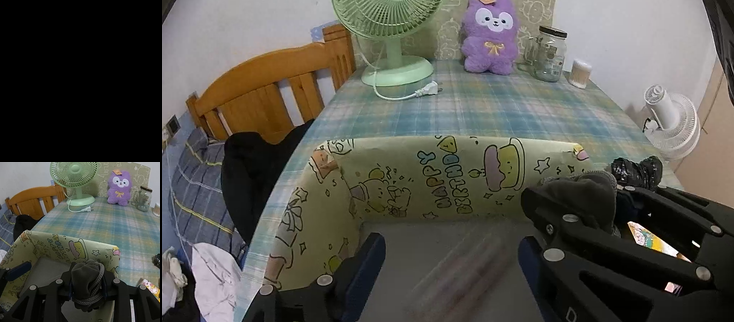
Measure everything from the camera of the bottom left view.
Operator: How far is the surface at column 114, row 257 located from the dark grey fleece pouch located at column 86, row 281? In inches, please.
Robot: 2.8 inches or so.
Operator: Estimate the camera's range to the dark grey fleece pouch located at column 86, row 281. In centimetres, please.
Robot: 7.3 centimetres, roughly.
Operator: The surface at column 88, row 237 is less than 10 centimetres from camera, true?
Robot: no
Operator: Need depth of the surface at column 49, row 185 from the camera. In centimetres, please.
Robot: The depth is 55.2 centimetres.
